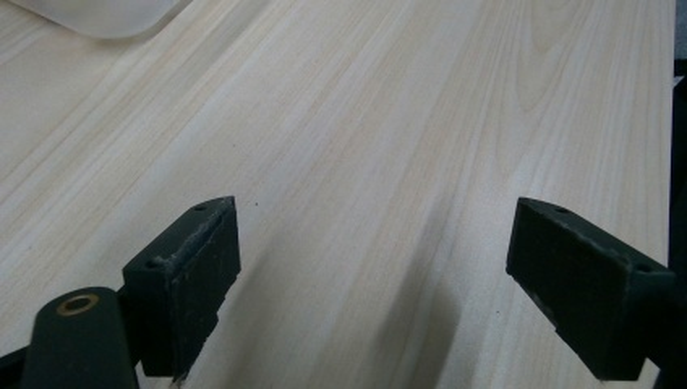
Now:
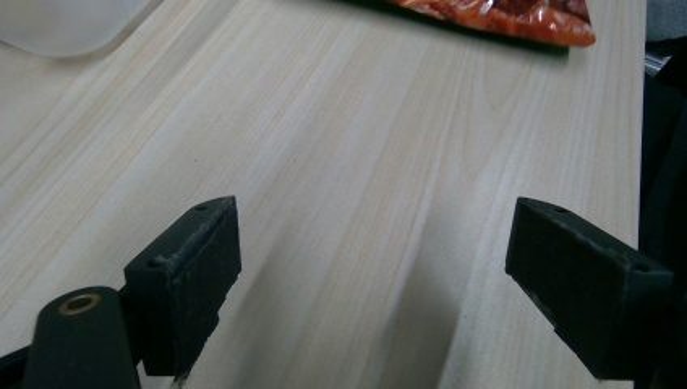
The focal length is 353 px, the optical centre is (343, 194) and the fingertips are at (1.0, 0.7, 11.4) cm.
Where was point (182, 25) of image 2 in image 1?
[222, 13]
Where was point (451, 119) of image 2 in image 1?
[484, 118]
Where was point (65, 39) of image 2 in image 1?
[111, 21]
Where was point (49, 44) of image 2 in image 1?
[94, 25]
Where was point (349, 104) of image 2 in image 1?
[384, 99]
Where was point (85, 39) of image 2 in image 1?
[128, 22]
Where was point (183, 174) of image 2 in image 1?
[222, 157]
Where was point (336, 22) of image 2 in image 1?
[371, 20]
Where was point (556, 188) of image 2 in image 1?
[587, 193]
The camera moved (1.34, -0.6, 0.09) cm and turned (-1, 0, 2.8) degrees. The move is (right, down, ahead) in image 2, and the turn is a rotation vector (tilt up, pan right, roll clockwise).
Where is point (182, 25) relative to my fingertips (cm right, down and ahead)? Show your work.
Same point in image 1: (222, 13)
Lens distortion: small
Without the rotation = (222, 13) rotated by (1, 0, -2.8) degrees = (212, 11)
Parallax in x = 212 - 182 = 30 px
Pixels from centre = 212 - 343 = -131 px
Depth = (focal length × move right - pixels from centre × move ahead) / parallax = (353 × 1.34 - (-131) × 0.09) / 30 = (473.02 - (-11.79)) / 30 = 484.81 / 30 = 16.2 cm
Right of the camera ≈ -7.5 cm
Down from the camera ≈ -7.9 cm
Offset = (right, down, depth) - fingertips = (-7.5, -7.9, 16.2) - (1.0, 0.7, 11.4) = (-8.5, -8.6, 4.8) cm
Would closing now pinch that exact spot? no
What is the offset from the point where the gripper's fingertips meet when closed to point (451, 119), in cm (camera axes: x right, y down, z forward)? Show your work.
Same point in image 1: (484, 118)
Lens distortion: small
Without the rotation = (484, 118) rotated by (1, 0, -2.8) degrees = (481, 105)
Parallax in x = 481 - 451 = 30 px
Pixels from centre = 481 - 343 = 138 px
Depth = (focal length × move right - pixels from centre × move ahead) / parallax = (353 × 1.34 - 138 × 0.09) / 30 = (473.02 - 12.42) / 30 = 460.6 / 30 = 15.4 cm
Right of the camera = (x - centre x) × depth / focal length = (451 - 343) × 15.4 / 353 = 4.7 cm
Down from the camera = (y - centre y) × depth / focal length = (119 - 194) × 15.4 / 353 = -3.3 cm
Offset = (right, down, depth) - fingertips = (4.7, -3.3, 15.4) - (1.0, 0.7, 11.4) = (3.7, -4.0, 4.0) cm
Would closing now pinch that exact spot? no
